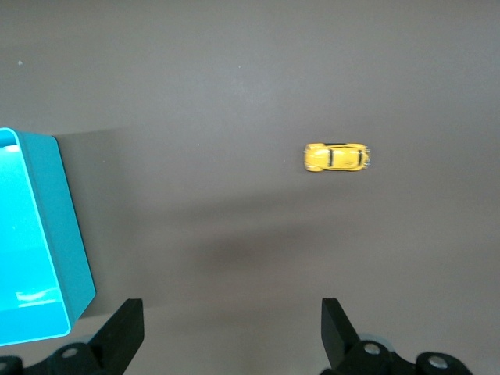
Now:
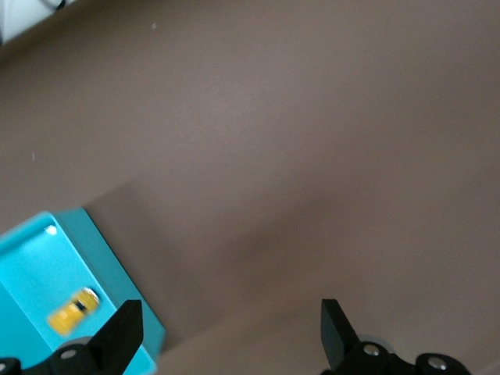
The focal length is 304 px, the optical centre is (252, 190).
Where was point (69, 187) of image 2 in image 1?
[48, 110]
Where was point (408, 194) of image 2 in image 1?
[389, 247]
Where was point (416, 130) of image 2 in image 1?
[421, 188]
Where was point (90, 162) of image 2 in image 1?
[80, 92]
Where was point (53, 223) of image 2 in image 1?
[15, 144]
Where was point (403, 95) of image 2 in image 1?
[422, 149]
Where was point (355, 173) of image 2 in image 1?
[347, 207]
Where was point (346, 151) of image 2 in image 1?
[346, 183]
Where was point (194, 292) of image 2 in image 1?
[141, 267]
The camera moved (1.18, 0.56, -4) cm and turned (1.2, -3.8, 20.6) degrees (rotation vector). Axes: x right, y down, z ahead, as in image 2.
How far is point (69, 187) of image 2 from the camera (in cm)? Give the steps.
Same point in image 1: (48, 110)
Lens distortion: small
Corrected for the turn = (48, 110) rotated by (-1.2, 3.8, -20.6) degrees = (63, 190)
Parallax in x = 63 - 69 = -6 px, too small to triangulate
Depth ≈ 56.7 cm
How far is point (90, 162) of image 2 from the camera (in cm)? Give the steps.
Same point in image 1: (80, 92)
Lens distortion: small
Corrected for the turn = (80, 92) rotated by (-1.2, 3.8, -20.6) degrees = (85, 163)
Parallax in x = 85 - 90 = -5 px, too small to triangulate
Depth ≈ 56.0 cm
